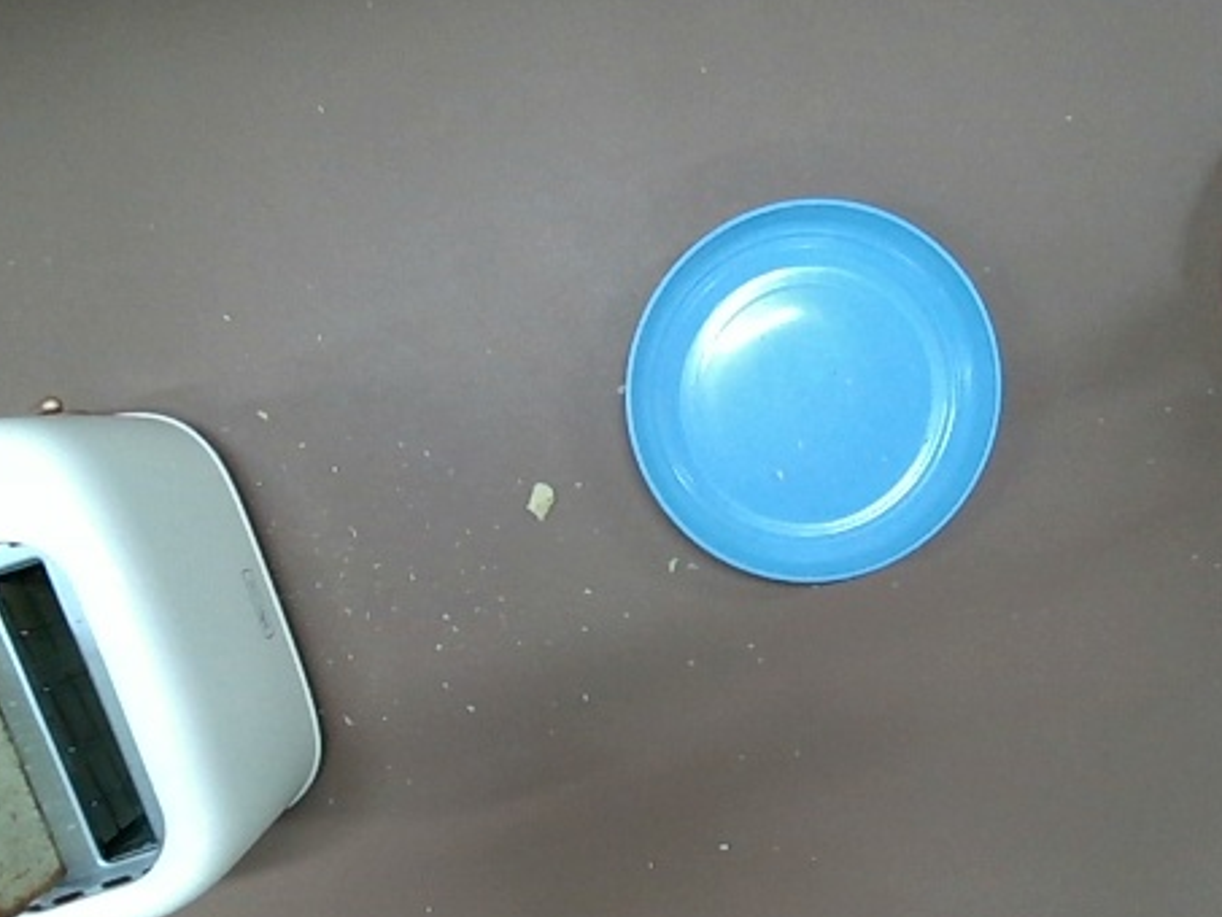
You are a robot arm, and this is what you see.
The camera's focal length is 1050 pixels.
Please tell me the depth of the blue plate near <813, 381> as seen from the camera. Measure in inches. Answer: 22.1
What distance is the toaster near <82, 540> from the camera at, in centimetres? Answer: 41.5
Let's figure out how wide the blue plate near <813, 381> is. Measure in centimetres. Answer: 19.8
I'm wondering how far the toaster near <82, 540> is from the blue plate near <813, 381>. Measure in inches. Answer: 14.3
